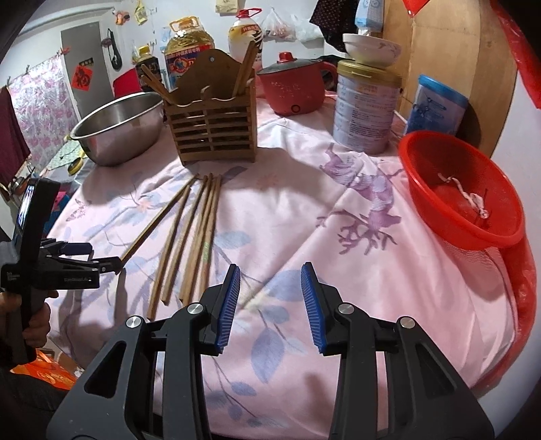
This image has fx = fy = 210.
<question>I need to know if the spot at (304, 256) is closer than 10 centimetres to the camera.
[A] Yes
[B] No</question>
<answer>[B] No</answer>
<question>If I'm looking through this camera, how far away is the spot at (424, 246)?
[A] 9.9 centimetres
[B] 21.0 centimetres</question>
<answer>[B] 21.0 centimetres</answer>
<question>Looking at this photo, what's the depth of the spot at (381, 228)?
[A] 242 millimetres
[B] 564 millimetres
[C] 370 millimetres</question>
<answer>[A] 242 millimetres</answer>
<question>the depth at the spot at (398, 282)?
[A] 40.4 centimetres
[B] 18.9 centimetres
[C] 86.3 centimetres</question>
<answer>[B] 18.9 centimetres</answer>
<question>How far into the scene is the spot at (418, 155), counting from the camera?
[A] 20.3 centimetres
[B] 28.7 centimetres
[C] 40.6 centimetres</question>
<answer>[B] 28.7 centimetres</answer>
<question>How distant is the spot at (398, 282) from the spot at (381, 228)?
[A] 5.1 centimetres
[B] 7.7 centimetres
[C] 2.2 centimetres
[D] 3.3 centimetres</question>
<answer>[B] 7.7 centimetres</answer>
